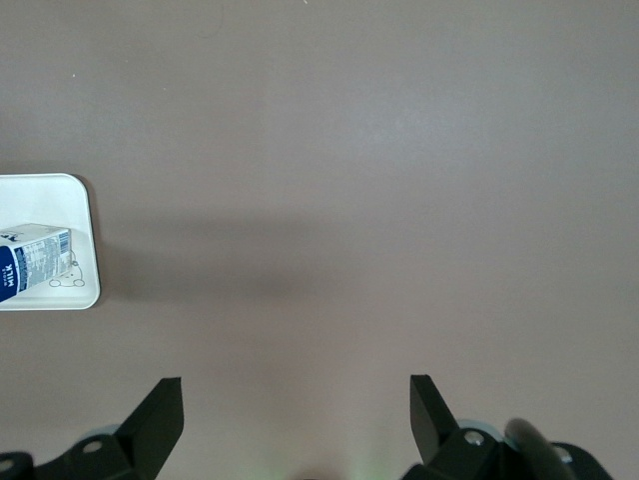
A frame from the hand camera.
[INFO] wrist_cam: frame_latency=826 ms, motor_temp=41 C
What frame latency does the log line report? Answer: 826 ms
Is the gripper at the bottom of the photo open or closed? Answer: The gripper is open, with a wide gap between its two fingers.
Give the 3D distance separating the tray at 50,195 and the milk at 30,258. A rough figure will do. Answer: Looks like 12 cm.
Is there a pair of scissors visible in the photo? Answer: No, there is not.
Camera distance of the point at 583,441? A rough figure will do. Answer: That's 65 cm.
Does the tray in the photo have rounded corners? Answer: Yes, it does.
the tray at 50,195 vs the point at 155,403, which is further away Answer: My answer is the tray at 50,195.
